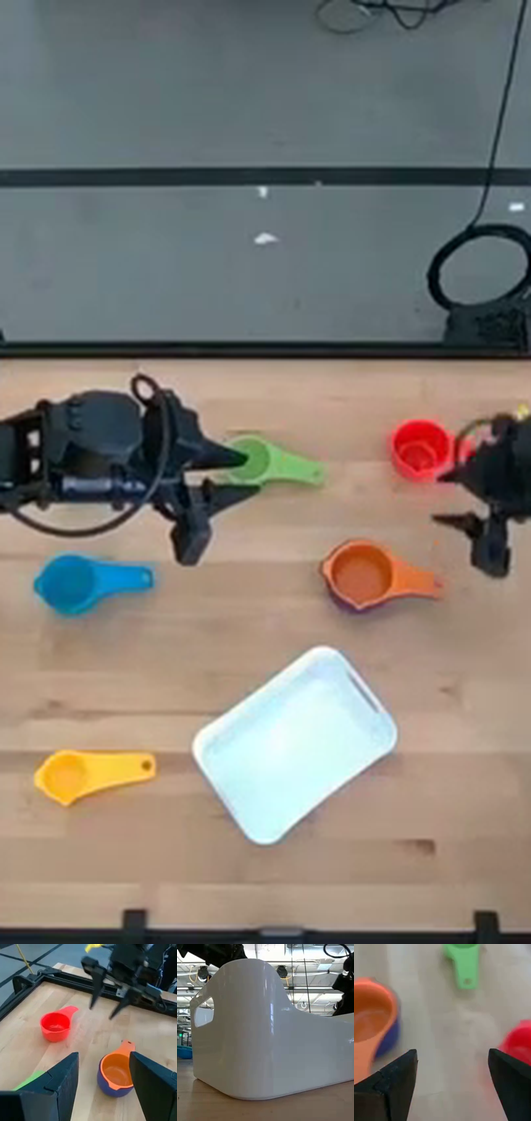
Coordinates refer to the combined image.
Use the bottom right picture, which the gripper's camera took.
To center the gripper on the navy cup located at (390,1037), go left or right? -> left
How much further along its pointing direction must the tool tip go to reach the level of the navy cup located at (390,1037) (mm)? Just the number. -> 85
